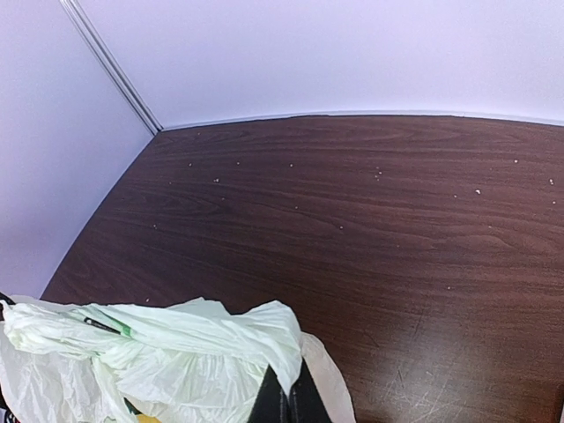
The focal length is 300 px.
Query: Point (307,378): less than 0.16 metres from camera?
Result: Yes
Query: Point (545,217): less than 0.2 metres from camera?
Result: No
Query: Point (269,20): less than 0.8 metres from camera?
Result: Yes
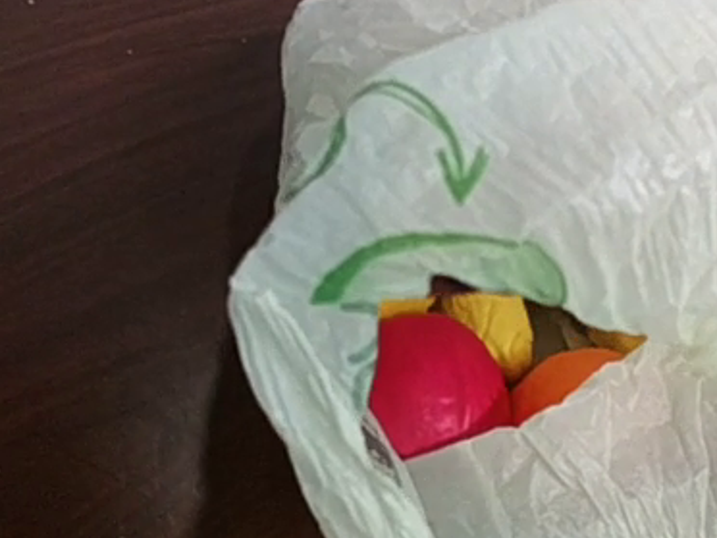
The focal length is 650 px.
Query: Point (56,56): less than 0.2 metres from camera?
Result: No
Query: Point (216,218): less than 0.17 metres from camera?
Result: No
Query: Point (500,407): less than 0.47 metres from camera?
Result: Yes
